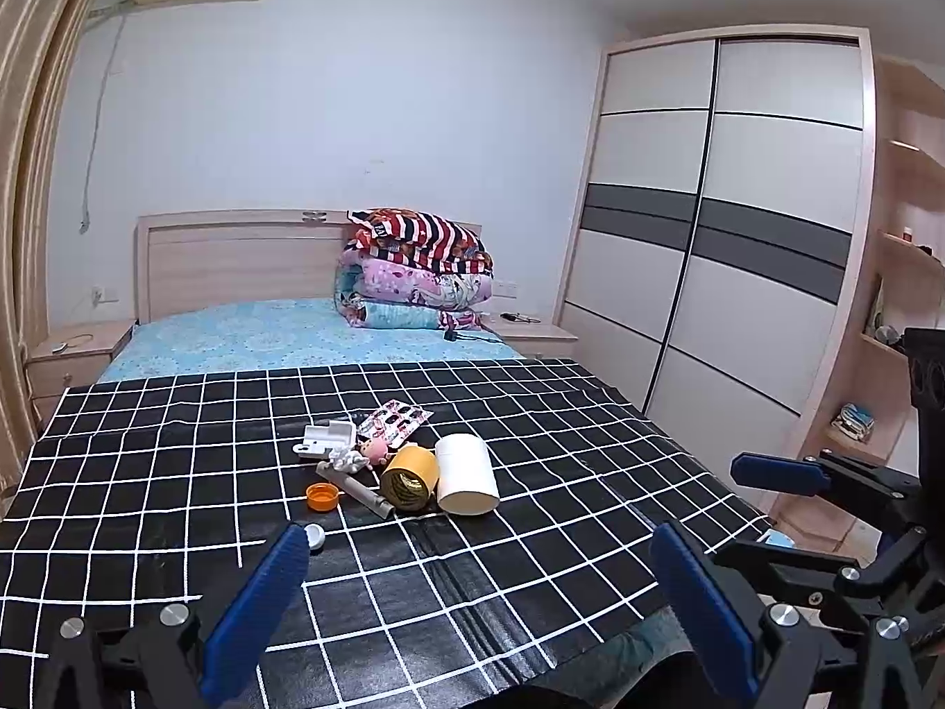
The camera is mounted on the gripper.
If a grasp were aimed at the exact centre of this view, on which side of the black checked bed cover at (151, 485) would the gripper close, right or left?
right
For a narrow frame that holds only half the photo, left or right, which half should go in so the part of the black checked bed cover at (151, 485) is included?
left
